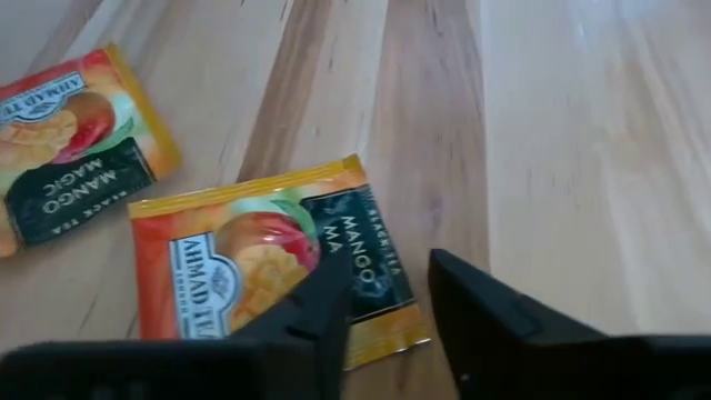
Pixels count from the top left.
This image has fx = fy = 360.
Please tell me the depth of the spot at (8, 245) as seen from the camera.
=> Roughly 9.4 cm.
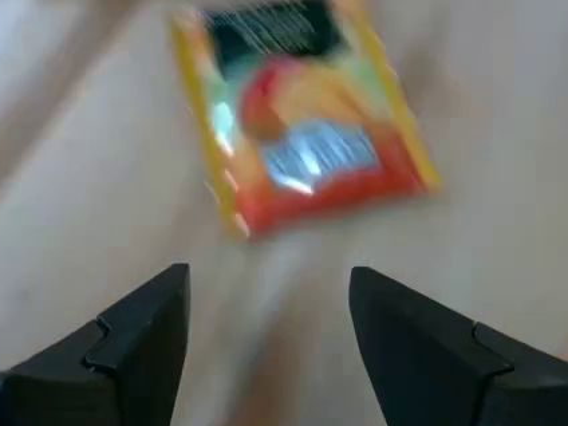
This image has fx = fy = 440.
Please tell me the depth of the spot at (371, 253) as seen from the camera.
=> Roughly 12.6 cm.
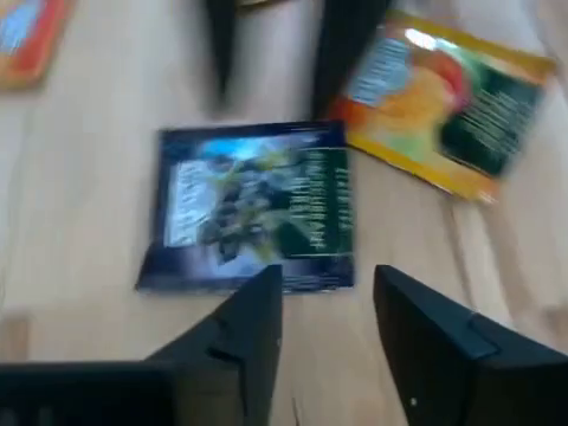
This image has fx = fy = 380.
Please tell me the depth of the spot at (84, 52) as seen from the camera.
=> Roughly 18.5 cm.
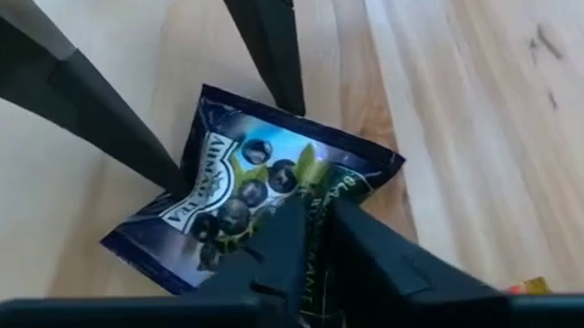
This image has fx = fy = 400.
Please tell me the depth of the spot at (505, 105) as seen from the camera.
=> Roughly 11.0 cm.
